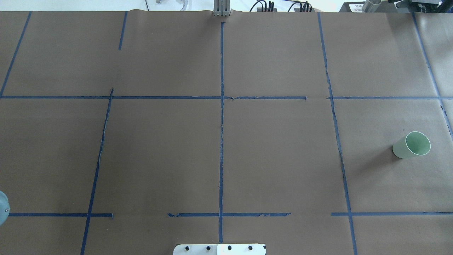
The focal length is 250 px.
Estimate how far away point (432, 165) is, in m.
0.817
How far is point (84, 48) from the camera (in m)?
0.970
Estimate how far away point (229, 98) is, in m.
0.895
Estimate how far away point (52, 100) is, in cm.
88.9
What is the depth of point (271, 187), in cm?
78.6
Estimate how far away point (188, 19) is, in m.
1.021
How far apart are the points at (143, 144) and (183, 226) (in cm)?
29.4
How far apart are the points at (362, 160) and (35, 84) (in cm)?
118.2
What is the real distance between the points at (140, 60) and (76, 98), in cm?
26.8
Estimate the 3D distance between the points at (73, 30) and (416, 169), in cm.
136.0
